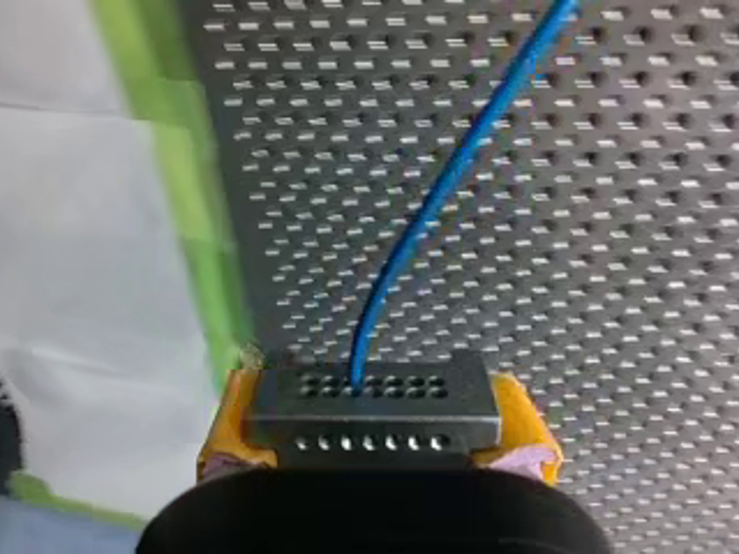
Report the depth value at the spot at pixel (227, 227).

44.9 centimeters.

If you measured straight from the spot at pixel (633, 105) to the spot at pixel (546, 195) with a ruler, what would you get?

6.3 centimeters.

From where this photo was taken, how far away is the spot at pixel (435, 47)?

34.5 centimeters.

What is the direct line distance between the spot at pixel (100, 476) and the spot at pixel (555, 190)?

54.8 centimeters.

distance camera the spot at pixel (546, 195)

37.5 centimeters.

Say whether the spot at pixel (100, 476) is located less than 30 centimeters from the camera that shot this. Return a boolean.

False

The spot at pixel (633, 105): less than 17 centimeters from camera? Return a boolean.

False

